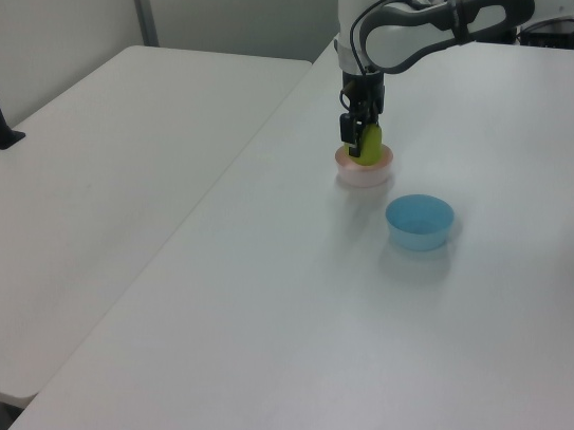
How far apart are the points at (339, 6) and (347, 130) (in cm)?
21.9
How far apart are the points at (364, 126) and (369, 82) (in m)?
0.09
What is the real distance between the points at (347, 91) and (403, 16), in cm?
23.9
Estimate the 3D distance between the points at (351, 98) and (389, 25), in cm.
22.8
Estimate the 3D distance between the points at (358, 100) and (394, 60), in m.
0.19
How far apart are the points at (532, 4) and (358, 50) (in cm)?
30.3
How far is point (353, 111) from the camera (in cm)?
116.9
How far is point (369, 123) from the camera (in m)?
1.27
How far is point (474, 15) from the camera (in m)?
0.90
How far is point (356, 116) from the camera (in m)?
1.18
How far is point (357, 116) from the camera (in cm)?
118.2
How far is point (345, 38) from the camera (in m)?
1.10
